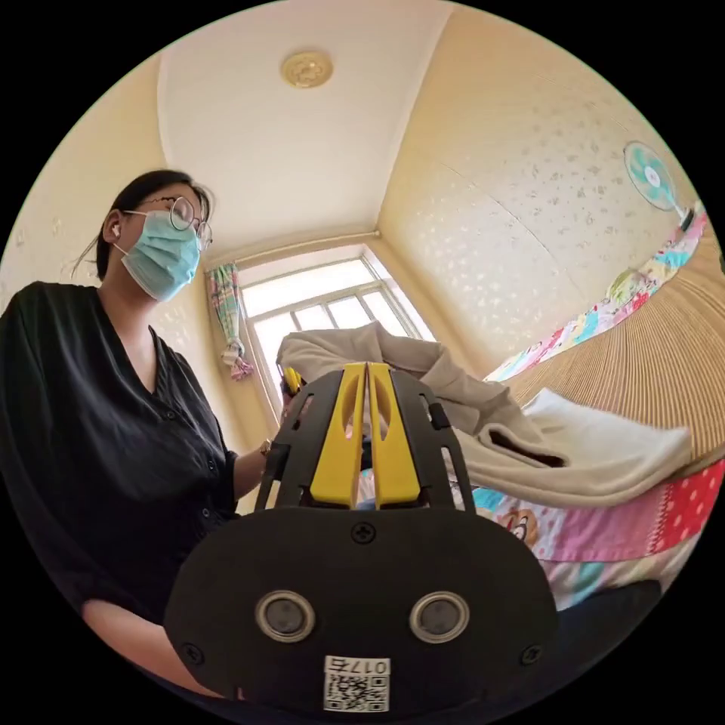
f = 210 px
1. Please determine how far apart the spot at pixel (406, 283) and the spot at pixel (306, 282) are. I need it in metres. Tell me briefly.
I'd say 1.58 metres.
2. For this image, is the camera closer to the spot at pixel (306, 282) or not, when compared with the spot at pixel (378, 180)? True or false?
false
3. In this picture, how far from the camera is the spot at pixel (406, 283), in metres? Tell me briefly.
The spot at pixel (406, 283) sits about 2.91 metres away.
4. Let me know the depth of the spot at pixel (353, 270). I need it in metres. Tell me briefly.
3.32 metres from the camera.
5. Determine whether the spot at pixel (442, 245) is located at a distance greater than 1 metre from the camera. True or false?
true
